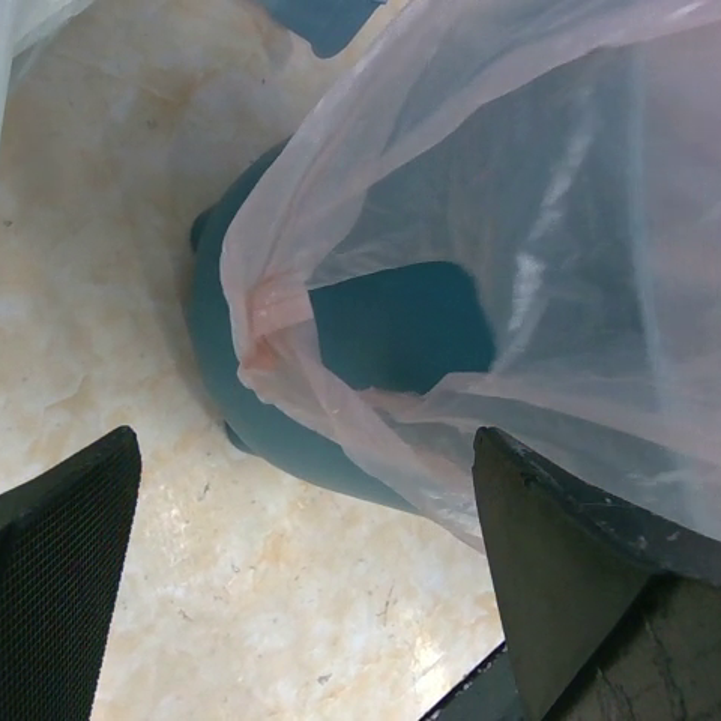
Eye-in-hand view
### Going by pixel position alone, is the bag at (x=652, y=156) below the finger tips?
No.

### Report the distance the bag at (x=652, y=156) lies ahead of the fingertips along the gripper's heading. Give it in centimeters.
4.9 centimeters along the approach axis.

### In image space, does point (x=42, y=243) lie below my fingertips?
No.

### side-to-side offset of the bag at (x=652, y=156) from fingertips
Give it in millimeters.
Roughly 79 millimeters to the right.

